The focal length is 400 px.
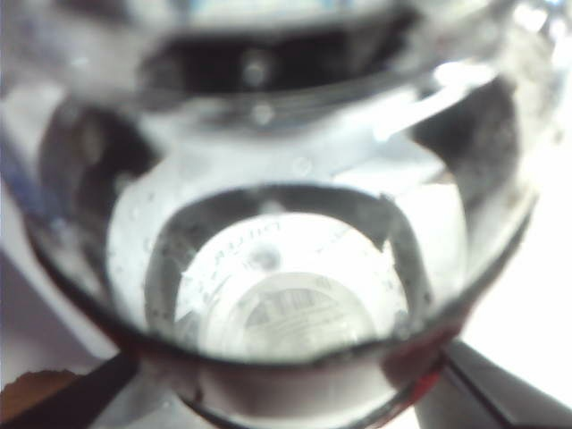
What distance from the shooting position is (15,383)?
0.197 m

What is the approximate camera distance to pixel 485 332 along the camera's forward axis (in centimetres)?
20.2

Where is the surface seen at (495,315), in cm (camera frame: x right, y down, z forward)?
(10.2, 5.1, 20.7)

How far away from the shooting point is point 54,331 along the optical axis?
212mm

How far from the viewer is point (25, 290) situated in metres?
0.228

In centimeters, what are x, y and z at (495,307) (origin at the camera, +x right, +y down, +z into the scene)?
(10.4, 4.7, 20.9)

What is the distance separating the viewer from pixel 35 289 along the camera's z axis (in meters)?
0.228

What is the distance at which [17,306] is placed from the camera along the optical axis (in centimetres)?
22.2

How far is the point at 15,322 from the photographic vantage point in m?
0.217

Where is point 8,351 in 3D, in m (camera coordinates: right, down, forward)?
(-0.145, 0.069, 0.206)

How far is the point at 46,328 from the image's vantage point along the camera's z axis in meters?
0.214

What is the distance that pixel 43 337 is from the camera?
8.29 inches
